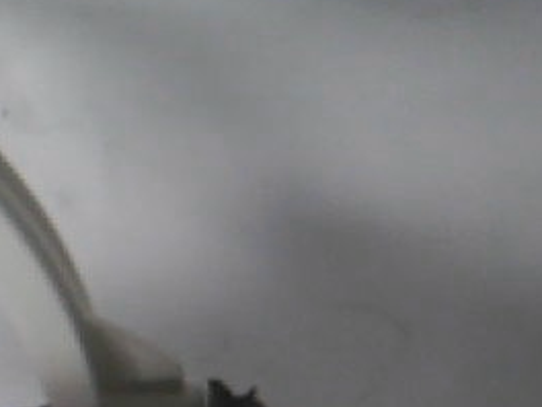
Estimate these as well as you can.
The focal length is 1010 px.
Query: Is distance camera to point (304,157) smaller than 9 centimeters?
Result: no
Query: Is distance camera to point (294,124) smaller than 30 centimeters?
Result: yes
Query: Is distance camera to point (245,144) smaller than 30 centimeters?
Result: yes
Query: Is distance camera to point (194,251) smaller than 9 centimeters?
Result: no
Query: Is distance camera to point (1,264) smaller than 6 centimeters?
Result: no
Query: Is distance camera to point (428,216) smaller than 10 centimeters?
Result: no
